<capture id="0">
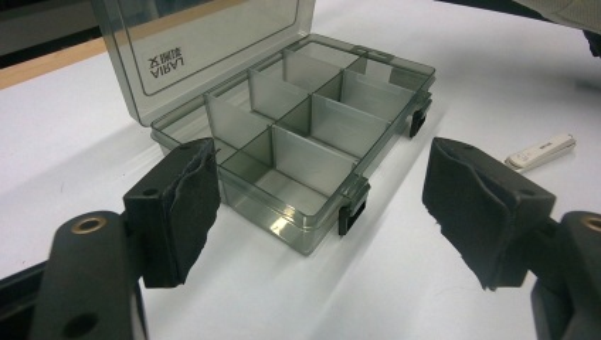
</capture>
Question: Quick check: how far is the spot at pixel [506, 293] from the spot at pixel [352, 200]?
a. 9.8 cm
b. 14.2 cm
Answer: a.

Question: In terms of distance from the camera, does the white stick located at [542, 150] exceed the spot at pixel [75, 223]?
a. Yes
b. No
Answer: a.

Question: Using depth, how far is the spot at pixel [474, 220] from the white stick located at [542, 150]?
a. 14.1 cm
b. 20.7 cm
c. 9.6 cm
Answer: b.

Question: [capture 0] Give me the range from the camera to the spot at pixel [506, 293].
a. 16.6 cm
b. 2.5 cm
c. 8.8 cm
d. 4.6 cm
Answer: a.

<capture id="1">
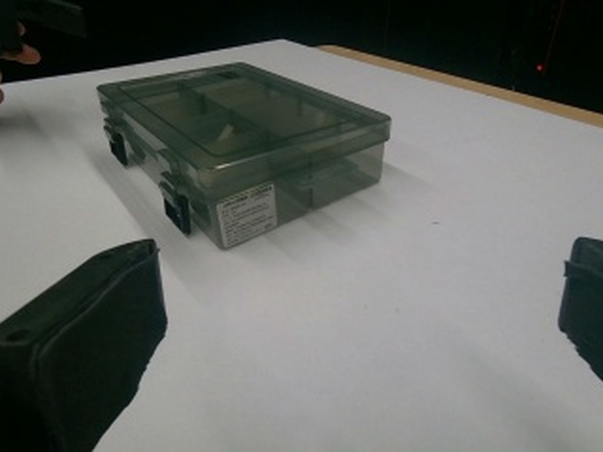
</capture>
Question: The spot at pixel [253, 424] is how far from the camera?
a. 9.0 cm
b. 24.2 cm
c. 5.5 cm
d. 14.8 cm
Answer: d.

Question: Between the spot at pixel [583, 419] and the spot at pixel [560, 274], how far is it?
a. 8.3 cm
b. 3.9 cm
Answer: a.

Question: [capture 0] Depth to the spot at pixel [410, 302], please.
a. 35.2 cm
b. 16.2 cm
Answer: b.

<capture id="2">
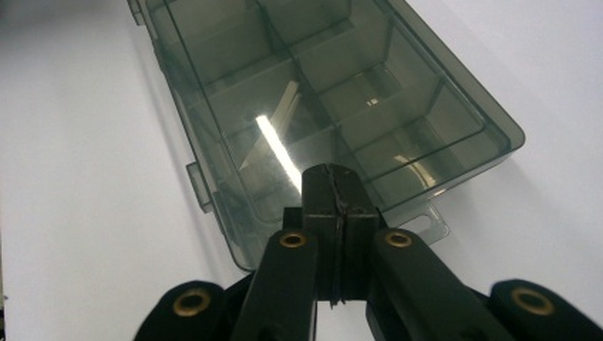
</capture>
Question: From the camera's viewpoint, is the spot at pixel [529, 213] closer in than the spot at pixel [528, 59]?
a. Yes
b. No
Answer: a.

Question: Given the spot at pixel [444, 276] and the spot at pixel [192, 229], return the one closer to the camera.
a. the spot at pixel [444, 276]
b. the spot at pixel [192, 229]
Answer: a.

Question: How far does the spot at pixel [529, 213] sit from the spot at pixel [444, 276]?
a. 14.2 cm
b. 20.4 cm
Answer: a.

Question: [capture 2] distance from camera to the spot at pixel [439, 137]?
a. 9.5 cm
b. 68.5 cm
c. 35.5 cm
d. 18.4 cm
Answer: d.

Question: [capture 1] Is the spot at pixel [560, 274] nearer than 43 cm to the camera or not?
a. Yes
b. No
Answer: a.

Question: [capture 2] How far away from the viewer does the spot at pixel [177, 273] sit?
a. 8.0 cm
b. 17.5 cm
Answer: b.

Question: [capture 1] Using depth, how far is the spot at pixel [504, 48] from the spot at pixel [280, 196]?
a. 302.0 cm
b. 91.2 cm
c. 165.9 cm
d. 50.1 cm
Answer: c.

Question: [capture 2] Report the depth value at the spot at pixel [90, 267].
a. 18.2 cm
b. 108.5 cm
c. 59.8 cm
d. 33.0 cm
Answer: a.

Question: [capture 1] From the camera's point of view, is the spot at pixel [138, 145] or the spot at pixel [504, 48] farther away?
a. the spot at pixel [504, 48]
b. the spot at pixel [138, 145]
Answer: a.

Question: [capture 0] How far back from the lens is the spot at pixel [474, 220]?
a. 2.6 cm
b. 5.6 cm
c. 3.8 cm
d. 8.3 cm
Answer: d.

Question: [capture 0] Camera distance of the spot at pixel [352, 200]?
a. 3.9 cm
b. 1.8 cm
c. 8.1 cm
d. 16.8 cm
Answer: d.

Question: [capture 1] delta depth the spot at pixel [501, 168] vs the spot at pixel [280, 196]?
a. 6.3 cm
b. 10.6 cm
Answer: a.

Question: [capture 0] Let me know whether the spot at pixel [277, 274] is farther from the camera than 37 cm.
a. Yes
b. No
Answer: b.

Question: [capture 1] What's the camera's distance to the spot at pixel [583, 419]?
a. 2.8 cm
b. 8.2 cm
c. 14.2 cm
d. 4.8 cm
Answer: c.

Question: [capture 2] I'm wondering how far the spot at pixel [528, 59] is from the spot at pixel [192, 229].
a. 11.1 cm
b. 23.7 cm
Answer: b.

